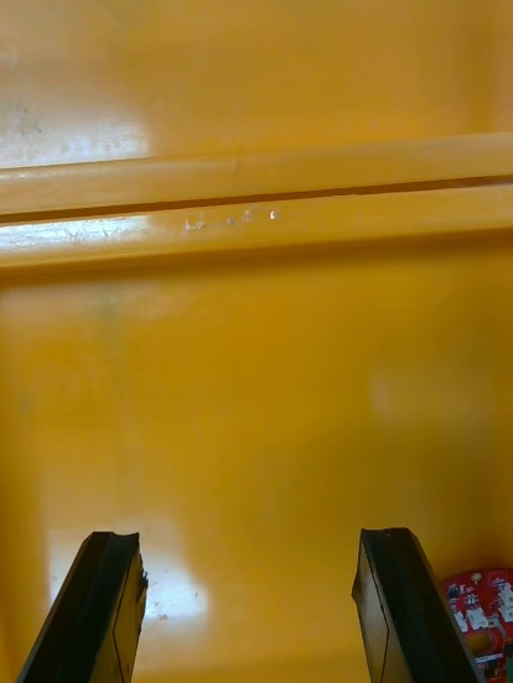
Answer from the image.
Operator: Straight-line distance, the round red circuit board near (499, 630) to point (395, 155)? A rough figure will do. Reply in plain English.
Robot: The actual distance between the round red circuit board near (499, 630) and point (395, 155) is close to 26 centimeters.
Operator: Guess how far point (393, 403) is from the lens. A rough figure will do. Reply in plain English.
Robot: Looking through the camera, point (393, 403) is about 25 centimeters away.
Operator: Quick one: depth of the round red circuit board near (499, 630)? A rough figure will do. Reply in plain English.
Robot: The round red circuit board near (499, 630) sits 27 centimeters from the camera.
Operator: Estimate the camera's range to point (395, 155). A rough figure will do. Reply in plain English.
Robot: The camera depth at point (395, 155) is 17 centimeters.
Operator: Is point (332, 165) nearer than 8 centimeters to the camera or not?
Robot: no
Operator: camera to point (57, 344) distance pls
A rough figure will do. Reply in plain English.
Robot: The depth of point (57, 344) is 24 centimeters.
